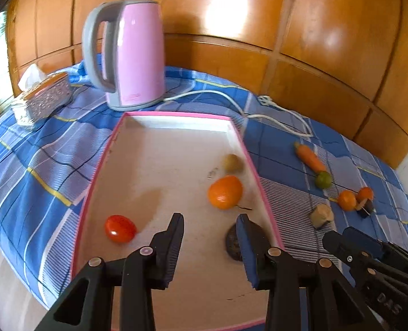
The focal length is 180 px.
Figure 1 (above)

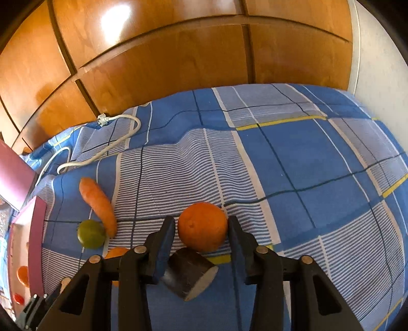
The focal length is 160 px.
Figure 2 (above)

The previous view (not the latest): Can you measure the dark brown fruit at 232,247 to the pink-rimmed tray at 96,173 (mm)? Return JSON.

{"estimate_mm": 165}

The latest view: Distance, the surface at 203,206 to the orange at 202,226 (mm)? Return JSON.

{"estimate_mm": 16}

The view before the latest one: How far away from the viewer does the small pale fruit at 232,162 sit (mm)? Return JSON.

{"estimate_mm": 231}

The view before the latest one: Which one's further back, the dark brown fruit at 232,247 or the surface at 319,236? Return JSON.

{"estimate": "surface at 319,236"}

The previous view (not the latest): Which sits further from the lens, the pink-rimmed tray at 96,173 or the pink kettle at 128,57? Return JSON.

{"estimate": "pink kettle"}

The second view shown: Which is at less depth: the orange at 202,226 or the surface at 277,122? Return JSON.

{"estimate": "orange at 202,226"}

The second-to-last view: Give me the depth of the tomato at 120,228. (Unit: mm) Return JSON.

{"estimate_mm": 138}

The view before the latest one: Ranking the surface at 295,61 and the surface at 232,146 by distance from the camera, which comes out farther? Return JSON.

{"estimate": "surface at 295,61"}

